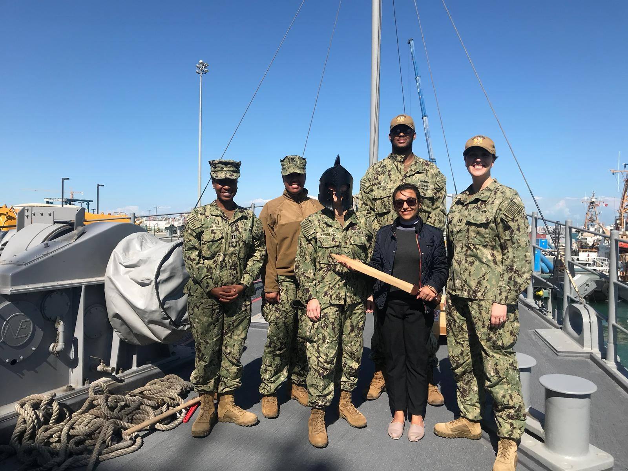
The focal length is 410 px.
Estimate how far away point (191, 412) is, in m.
3.178
